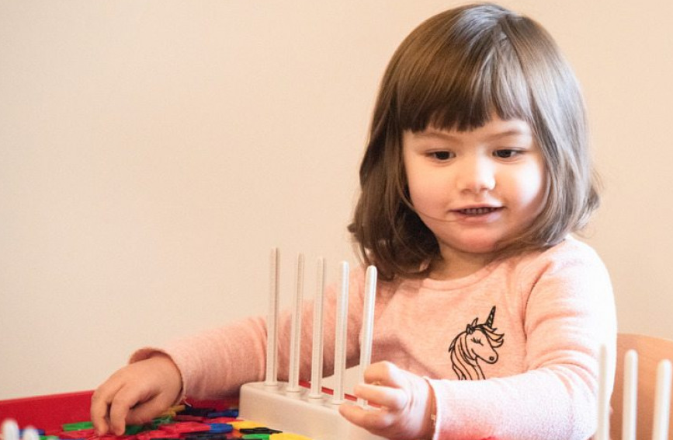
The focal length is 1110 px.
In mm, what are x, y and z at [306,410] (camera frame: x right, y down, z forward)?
(-24, 148, 867)

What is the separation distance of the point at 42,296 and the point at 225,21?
49cm

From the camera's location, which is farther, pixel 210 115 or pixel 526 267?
pixel 210 115

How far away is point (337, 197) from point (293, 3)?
306 millimetres

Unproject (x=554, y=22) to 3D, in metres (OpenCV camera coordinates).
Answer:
(0.33, -0.30, 1.69)

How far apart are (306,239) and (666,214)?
56 cm

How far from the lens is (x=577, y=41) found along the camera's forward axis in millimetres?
1660

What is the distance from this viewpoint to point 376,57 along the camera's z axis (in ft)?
5.74

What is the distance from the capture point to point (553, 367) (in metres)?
0.90

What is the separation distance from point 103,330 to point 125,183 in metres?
0.22

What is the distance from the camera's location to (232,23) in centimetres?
170

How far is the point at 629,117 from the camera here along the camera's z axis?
158 cm

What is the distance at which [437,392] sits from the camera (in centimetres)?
79

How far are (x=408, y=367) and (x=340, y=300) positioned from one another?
0.76 feet

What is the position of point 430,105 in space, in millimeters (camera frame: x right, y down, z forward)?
(88, -107, 1045)

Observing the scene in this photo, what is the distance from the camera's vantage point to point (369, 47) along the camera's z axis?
175 cm

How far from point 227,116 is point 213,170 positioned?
8 cm

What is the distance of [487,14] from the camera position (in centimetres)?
111

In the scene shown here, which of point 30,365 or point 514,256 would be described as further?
point 30,365

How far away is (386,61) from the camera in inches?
68.7

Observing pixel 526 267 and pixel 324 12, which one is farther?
pixel 324 12
